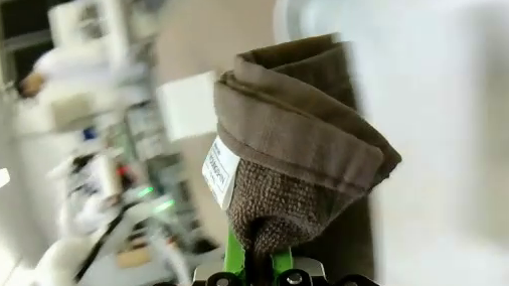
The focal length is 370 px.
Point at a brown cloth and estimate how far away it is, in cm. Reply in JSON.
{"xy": [312, 155], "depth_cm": 11.1}
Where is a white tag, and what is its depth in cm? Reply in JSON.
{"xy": [220, 163], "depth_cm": 12.3}
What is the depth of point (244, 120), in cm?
11.5
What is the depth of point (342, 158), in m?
0.111
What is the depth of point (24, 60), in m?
4.962
